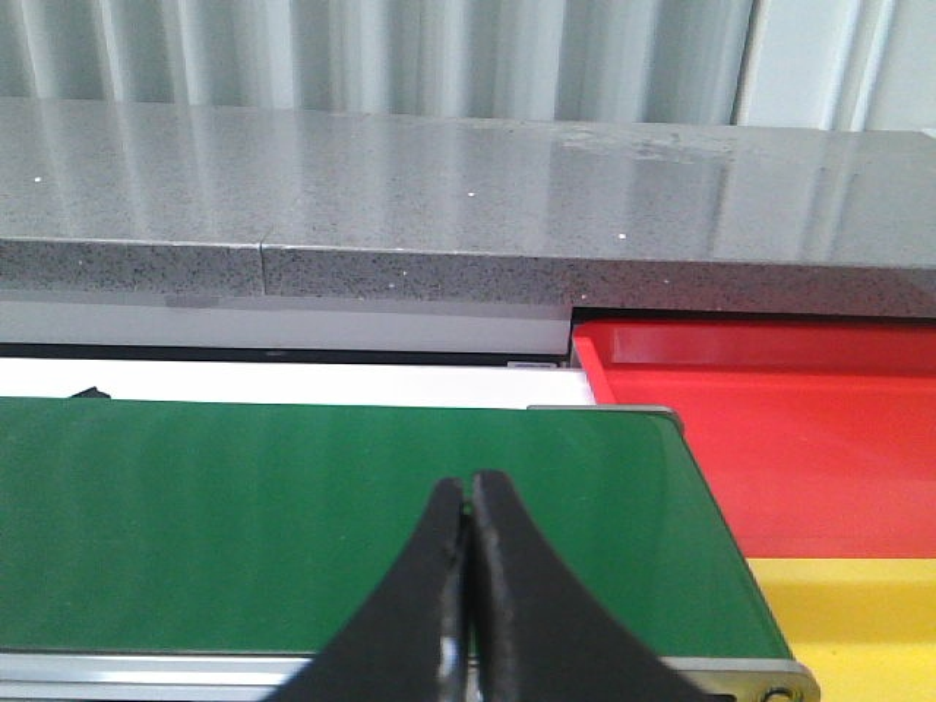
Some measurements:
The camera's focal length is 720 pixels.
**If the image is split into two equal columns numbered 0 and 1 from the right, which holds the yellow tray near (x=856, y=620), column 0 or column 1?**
column 0

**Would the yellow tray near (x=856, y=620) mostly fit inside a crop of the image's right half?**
yes

